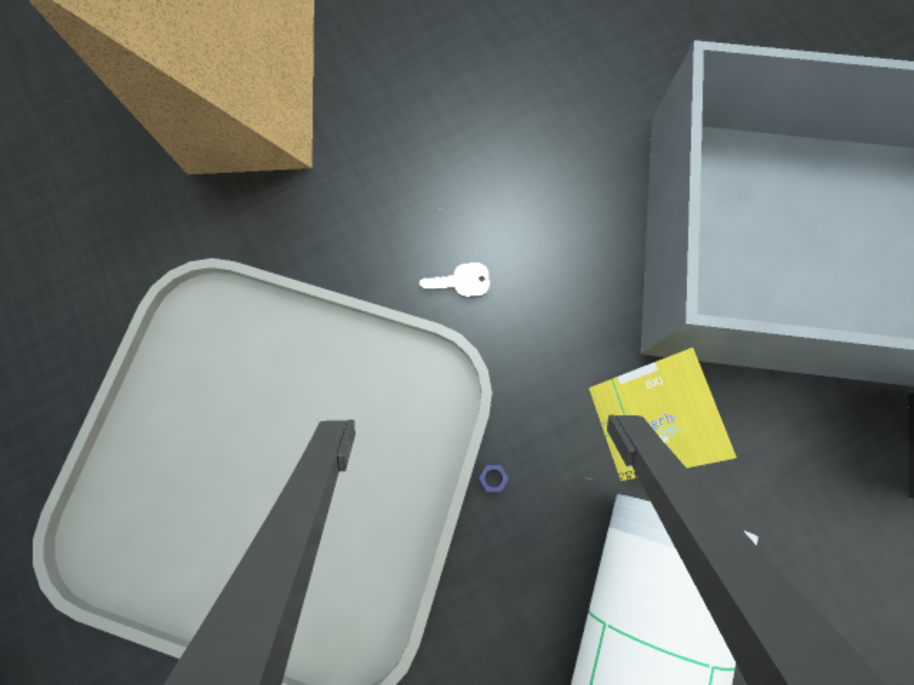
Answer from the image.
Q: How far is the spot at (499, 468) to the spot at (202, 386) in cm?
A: about 16 cm
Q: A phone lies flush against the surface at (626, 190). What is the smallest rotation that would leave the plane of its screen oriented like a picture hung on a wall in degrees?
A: about 90 deg
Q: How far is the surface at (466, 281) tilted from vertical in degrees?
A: about 90 deg
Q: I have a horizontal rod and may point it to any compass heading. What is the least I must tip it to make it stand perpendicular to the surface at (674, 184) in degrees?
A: about 0 deg
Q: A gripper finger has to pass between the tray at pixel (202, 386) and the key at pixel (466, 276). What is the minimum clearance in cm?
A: about 2 cm
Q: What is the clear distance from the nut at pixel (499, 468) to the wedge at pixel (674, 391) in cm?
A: about 6 cm
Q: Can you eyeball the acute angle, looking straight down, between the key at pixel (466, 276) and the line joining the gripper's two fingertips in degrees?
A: about 2 deg
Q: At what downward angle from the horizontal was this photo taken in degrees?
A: about 76 deg
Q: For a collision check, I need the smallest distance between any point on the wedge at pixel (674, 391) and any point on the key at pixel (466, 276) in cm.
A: about 8 cm
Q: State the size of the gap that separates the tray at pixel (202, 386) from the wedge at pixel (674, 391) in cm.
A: about 5 cm
